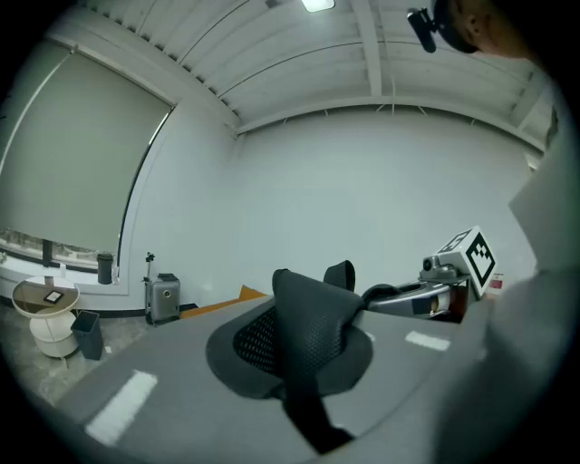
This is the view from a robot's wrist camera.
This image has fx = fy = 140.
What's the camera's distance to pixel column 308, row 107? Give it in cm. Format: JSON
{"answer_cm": 128.9}
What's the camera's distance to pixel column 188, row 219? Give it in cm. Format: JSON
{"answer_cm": 149.0}
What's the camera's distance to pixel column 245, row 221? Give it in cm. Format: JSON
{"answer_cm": 155.8}
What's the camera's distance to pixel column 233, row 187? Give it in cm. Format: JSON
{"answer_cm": 176.5}
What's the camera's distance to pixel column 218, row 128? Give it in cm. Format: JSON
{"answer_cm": 161.3}
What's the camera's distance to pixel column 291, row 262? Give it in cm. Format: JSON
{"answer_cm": 123.1}
